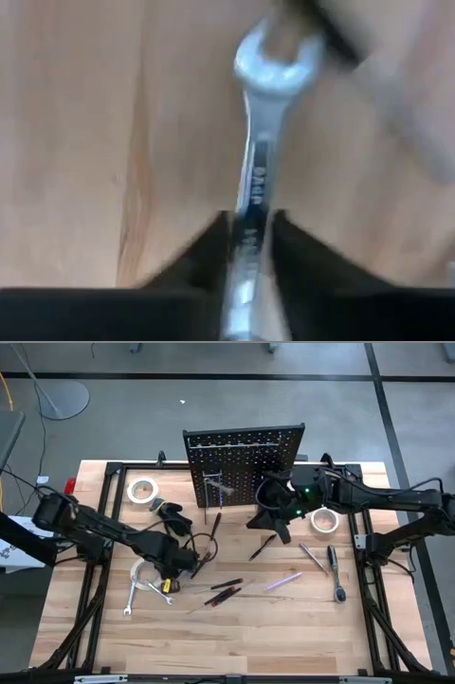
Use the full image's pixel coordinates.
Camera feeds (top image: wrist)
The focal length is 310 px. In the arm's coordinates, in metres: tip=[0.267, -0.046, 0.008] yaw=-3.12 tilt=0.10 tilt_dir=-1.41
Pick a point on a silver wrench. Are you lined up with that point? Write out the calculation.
Silver wrench: pixel (261, 123)
Spot straight below the gripper: (252, 226)
Gap right in the image ≈ 0.003 m
Gap up in the image ≈ 0.036 m
Image right, in the arm's axes = (cos(yaw), sin(yaw)) = (cos(-3.12), sin(-3.12)) = (-1.000, -0.022)
Image up, in the arm's axes = (-sin(yaw), cos(yaw)) = (0.022, -1.000)
Move = gap right × image right + gap up × image up = 0.003 × (-1.000, -0.022) + 0.036 × (0.022, -1.000) = (-0.002, -0.036) m
Goal = tip + move = (0.267, -0.046) + (-0.002, -0.036) = (0.265, -0.082) m
Distance to move = √((-0.002)² + (-0.036)²) = 0.036 m
Lined up (within 0.02 m)? 0.036 ≥ 0.02, so no
